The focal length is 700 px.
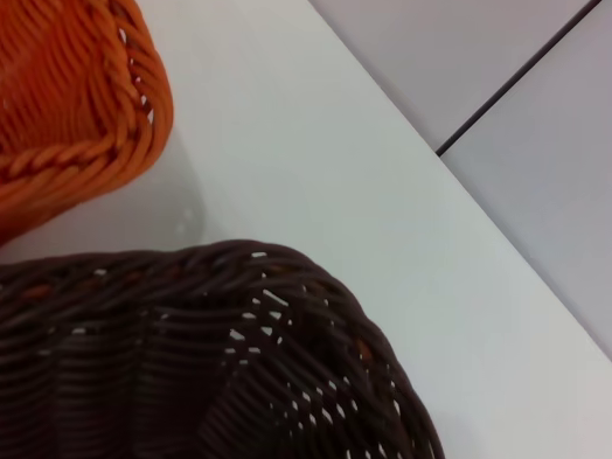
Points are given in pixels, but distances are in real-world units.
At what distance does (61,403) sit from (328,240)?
15.3 centimetres

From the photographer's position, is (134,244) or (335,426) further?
(134,244)

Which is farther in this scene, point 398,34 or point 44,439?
point 398,34

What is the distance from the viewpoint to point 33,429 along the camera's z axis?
19.9 cm

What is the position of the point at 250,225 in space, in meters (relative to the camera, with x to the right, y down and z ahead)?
(-0.024, -0.002, 0.308)

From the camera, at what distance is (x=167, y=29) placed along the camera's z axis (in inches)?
13.31

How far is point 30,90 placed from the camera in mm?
248

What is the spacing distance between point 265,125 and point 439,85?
0.092 meters

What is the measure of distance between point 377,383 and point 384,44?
0.744ft

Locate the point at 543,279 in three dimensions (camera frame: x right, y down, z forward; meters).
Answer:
(0.123, 0.026, 0.366)

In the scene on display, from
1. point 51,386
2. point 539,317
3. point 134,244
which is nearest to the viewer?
point 51,386

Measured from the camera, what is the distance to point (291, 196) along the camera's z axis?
0.324 m

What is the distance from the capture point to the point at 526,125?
0.333m

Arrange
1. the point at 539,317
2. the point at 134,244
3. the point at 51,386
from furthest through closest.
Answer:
the point at 539,317 > the point at 134,244 > the point at 51,386

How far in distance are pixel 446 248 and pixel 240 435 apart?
159mm

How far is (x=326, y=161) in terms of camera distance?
341 mm

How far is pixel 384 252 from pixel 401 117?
84mm

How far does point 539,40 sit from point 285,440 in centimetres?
20.5

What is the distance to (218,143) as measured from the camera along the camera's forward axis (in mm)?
321

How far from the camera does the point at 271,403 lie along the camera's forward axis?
0.707ft

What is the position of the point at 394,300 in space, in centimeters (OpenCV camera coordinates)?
(4.0, 3.2, 32.0)

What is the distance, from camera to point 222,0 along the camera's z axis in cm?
36.0

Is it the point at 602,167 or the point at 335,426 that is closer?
the point at 335,426
